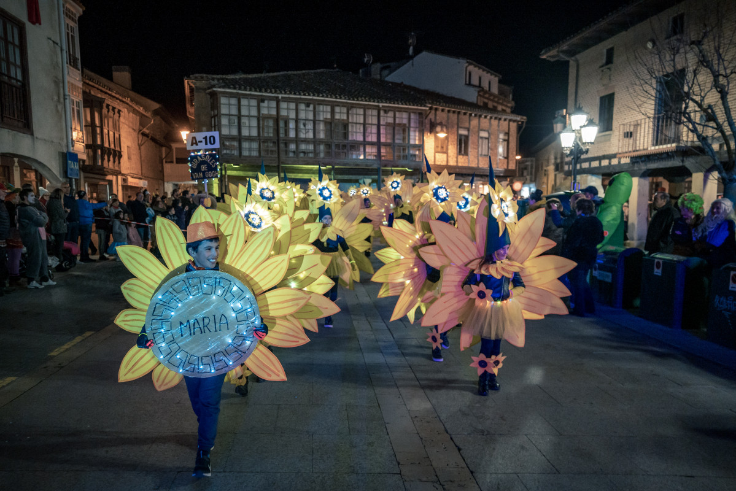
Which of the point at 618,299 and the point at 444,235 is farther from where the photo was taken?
the point at 618,299

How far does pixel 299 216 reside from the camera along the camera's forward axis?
5.14m

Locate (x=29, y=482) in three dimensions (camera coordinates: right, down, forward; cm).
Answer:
(-207, 145, 285)

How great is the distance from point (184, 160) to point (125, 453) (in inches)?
1632

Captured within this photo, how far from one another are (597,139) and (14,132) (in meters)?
21.2

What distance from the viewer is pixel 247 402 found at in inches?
159

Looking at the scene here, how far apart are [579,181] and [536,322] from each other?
16.5 m

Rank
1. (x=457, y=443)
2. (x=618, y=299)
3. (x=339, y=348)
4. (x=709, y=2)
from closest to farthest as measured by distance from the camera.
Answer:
1. (x=457, y=443)
2. (x=339, y=348)
3. (x=618, y=299)
4. (x=709, y=2)

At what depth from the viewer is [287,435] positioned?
348cm

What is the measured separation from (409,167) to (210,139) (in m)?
16.0

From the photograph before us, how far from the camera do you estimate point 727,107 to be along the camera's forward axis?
10.9 meters

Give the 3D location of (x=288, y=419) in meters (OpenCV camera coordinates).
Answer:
(-0.64, 1.40, 3.74)

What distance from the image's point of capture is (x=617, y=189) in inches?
316

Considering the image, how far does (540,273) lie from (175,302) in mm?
2927

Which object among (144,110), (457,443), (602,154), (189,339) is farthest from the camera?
(144,110)

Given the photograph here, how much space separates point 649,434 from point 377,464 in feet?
7.10

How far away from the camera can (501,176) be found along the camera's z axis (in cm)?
2969

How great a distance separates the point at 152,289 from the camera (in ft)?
9.97

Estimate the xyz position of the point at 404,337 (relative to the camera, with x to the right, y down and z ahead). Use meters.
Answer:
(0.47, 1.20, 6.05)

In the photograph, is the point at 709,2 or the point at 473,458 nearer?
the point at 473,458

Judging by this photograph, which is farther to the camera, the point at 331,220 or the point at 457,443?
the point at 331,220

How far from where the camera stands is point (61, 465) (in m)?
3.04

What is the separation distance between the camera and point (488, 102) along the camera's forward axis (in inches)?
1332
